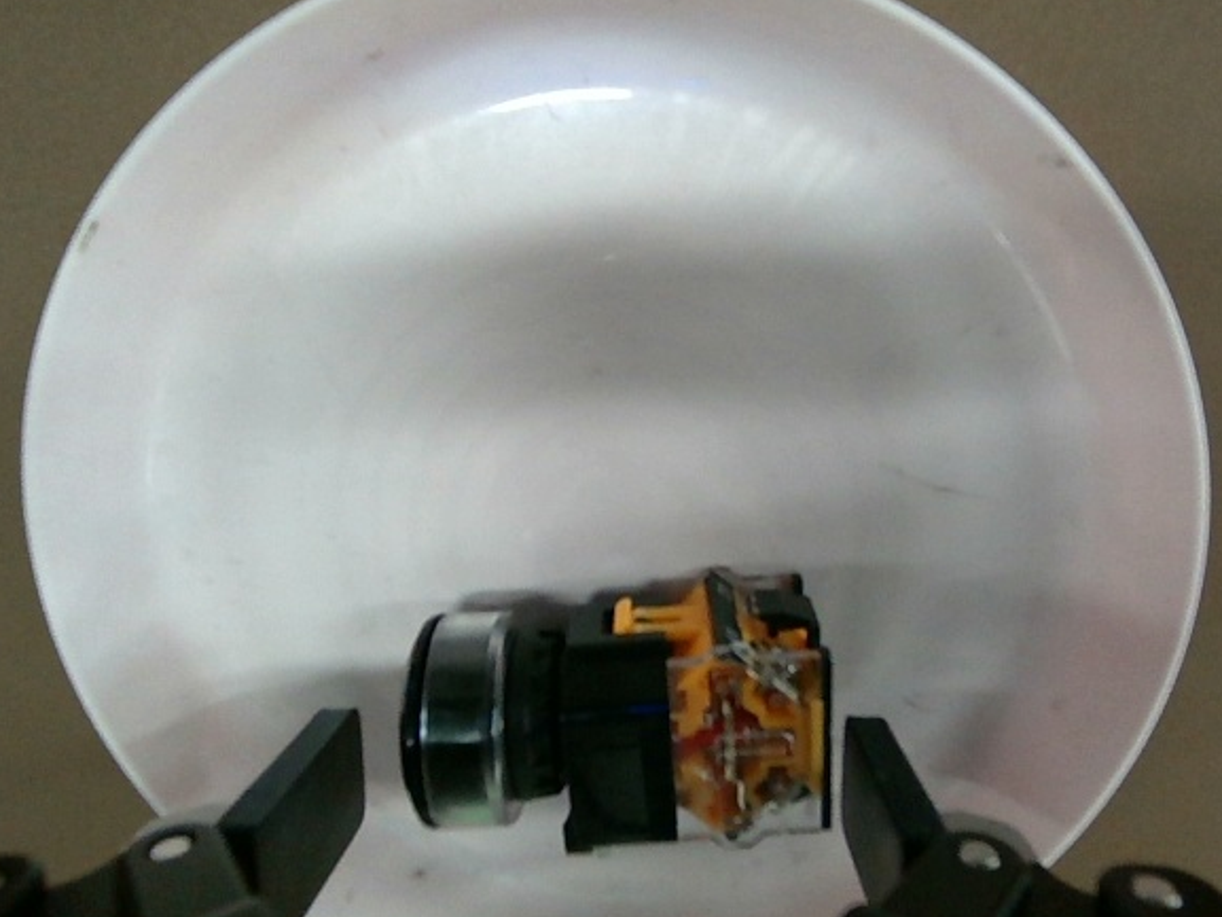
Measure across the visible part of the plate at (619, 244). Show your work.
True size ~ 17.8 cm
Edges: (24, 436), (1206, 436)
Size in the image = 1206 - 24 = 1182 px
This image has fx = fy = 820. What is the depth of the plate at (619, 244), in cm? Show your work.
Distance from the camera = focal length * true size / size in the image = 820 * 17.8 / 1182 = 12.3 cm
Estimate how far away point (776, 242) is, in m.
0.131
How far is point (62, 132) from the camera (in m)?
0.132
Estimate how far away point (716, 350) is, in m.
0.137
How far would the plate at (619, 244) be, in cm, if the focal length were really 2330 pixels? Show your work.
Distance from the camera = focal length * true size / size in the image = 2330 * 17.8 / 1182 = 35.1 cm
